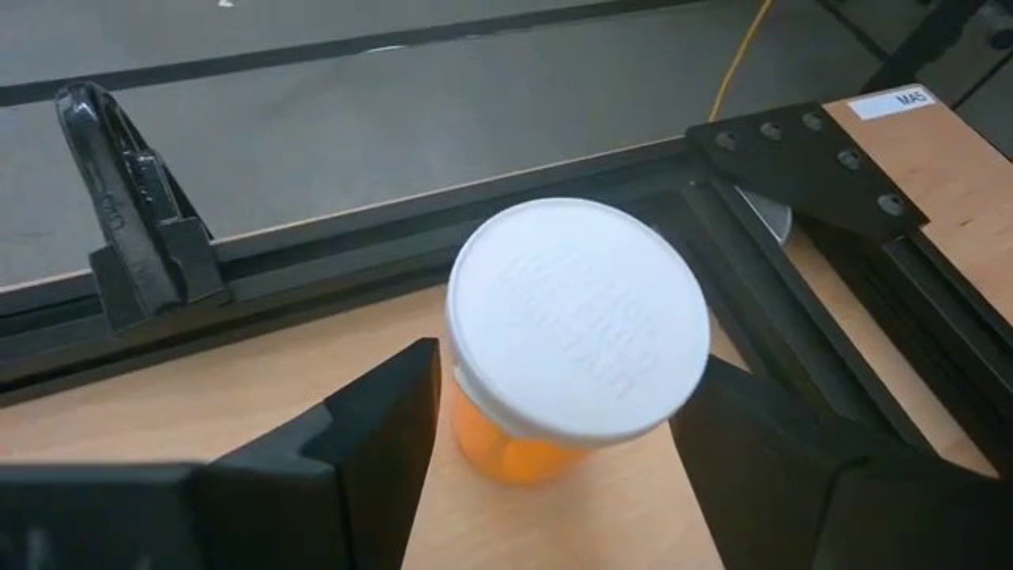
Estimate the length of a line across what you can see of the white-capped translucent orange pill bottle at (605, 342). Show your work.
Real span ≈ 4.1 cm
Opposite edges: (447, 340), (709, 344)
Apparent span = √((709 - 447)² + (344 - 340)²) = 262 px
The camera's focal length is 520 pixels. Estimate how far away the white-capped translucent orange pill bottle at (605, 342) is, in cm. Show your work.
Distance from the camera = focal length × real span / apparent span = 520 × 4.1 / 262 = 8.1 cm
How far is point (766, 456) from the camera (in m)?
0.07
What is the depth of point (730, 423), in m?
0.08
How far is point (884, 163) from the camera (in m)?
0.22
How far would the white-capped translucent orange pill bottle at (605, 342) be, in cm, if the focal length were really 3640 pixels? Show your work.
Distance from the camera = focal length × real span / apparent span = 3640 × 4.1 / 262 = 57.0 cm
